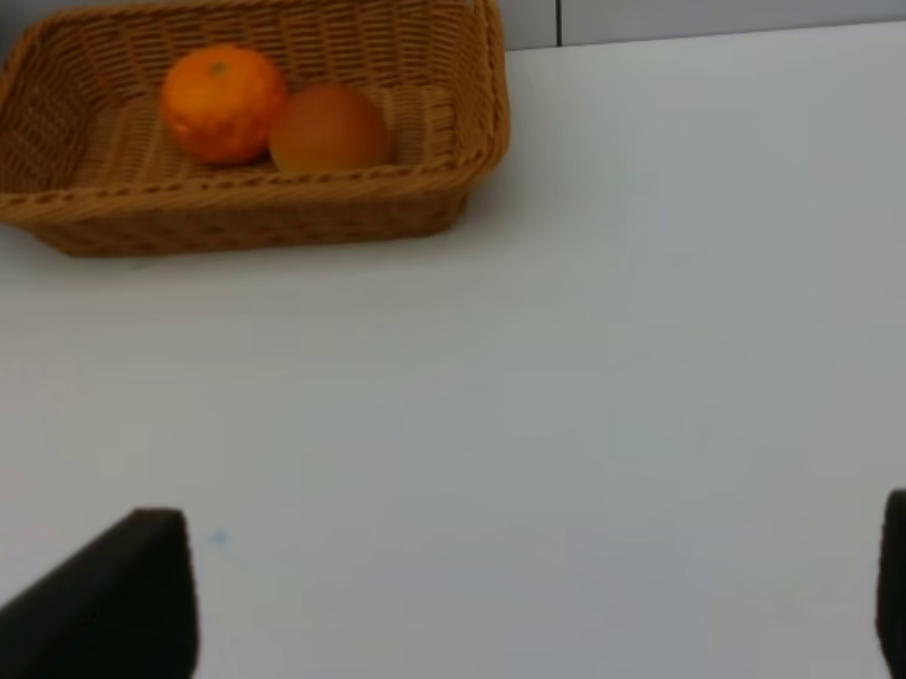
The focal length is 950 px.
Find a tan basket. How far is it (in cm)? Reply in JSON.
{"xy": [237, 210], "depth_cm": 50.5}
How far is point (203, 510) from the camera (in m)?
0.439
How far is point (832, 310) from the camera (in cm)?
49.4
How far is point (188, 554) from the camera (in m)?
0.120
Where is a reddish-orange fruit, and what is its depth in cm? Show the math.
Position in the image: (332, 129)
Endpoints: (272, 128), (387, 128)
Apparent span = 387 - 272 = 115 px
True span ≈ 6.5 cm
Depth = focal length × true span / apparent span = 950 × 6.5 / 115 = 53.7 cm
